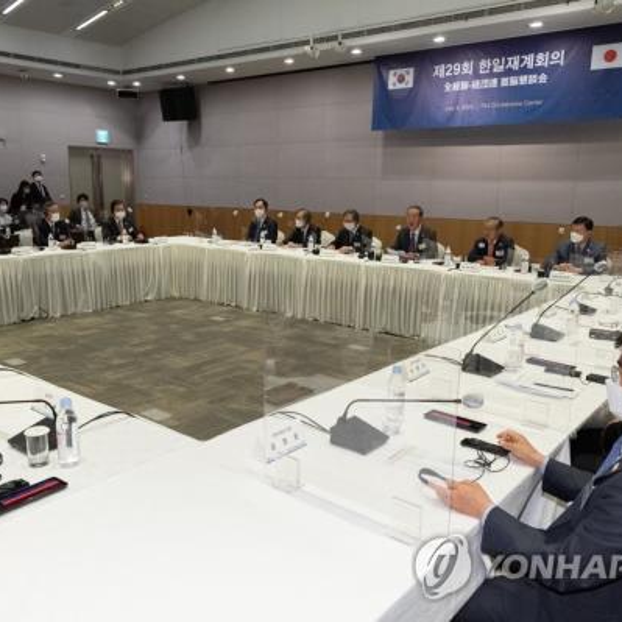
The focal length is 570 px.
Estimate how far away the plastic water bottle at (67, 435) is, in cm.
171.9
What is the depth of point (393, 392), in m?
2.057
